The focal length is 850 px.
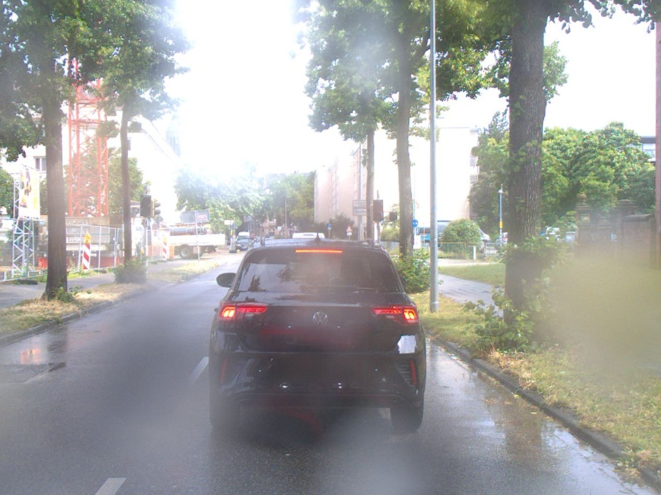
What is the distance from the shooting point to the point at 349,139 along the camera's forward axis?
35.2 meters

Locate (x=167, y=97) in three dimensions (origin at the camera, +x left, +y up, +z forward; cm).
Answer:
(475, 417, 2452)

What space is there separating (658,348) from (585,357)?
1662 mm

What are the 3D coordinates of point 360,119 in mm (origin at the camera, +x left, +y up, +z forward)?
(-1272, 5188, 36085)

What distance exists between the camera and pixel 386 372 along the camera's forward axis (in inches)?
250

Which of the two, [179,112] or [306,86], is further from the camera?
[306,86]

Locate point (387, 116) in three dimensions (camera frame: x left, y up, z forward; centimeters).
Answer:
(-233, 516, 3494)

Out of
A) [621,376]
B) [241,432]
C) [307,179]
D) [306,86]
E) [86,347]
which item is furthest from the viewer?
[307,179]

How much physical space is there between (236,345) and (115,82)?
51.9 ft

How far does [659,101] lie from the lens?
35.5 metres

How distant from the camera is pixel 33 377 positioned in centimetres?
994

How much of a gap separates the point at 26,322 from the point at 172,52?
315 inches

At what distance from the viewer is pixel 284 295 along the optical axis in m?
6.43

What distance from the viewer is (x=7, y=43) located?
17.7 meters

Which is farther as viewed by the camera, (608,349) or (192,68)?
(192,68)

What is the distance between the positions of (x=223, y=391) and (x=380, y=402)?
1187mm

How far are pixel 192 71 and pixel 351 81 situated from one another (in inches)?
448

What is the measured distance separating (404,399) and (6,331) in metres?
9.56

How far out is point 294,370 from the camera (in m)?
6.22

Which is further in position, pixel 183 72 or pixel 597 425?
pixel 183 72

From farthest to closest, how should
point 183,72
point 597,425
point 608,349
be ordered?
point 183,72
point 608,349
point 597,425

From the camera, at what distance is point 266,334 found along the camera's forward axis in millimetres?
6374

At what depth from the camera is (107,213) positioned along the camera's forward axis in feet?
181
